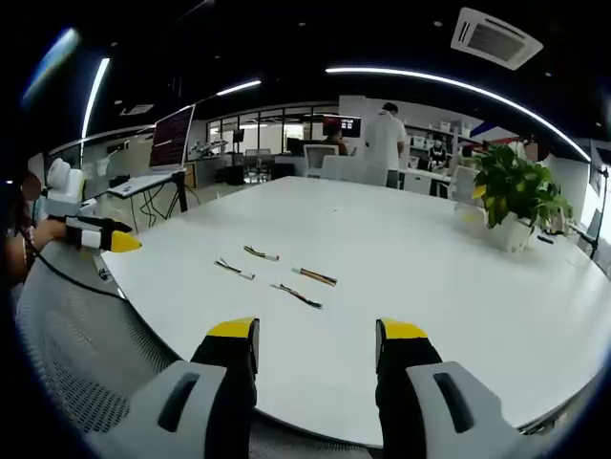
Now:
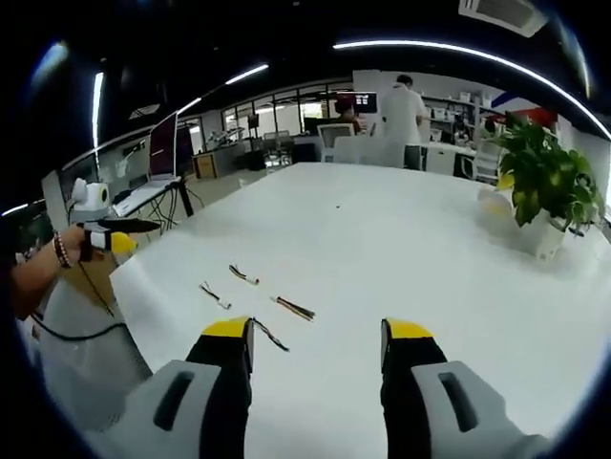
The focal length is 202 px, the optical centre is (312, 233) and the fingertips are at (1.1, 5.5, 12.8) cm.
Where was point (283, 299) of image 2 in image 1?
[307, 270]
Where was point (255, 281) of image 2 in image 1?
[275, 257]
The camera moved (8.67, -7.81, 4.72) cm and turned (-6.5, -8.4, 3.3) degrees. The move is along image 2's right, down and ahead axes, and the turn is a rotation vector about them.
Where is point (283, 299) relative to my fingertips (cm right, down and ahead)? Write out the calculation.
Same point in image 1: (307, 270)
Lens distortion: small
Without the rotation = (307, 270) rotated by (6.5, 8.4, -3.3) degrees = (338, 246)
Parallax in x = 338 - 283 = 55 px
Pixels from centre = 338 - 312 = 26 px
Depth = (focal length * move right - pixels from centre * move ahead) / parallax = (202 * 8.67 - 26 * 4.72) / 55 = (1751.34 - 122.72) / 55 = 1628.62 / 55 = 29.6 cm
Right of the camera ~ -4.4 cm
Down from the camera ~ 10.1 cm
From the fingertips = (right, down, depth) - fingertips = (-4.4, 10.1, 29.6) - (1.1, 5.5, 12.8) = (-5.5, 4.6, 16.8) cm
Between the fingers? no
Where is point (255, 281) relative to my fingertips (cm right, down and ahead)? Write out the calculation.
Same point in image 1: (275, 257)
Lens distortion: small
Without the rotation = (275, 257) rotated by (6.5, 8.4, -3.3) degrees = (306, 235)
Parallax in x = 306 - 255 = 51 px
Pixels from centre = 306 - 312 = -6 px
Depth = (focal length * move right - pixels from centre * move ahead) / parallax = (202 * 8.67 - (-6) * 4.72) / 51 = (1751.34 - (-28.32)) / 51 = 1779.66 / 51 = 34.9 cm
Right of the camera ~ -10.3 cm
Down from the camera ~ 8.8 cm
From the fingertips = (right, down, depth) - fingertips = (-10.3, 8.8, 34.9) - (1.1, 5.5, 12.8) = (-11.4, 3.3, 22.1) cm
Between the fingers? no
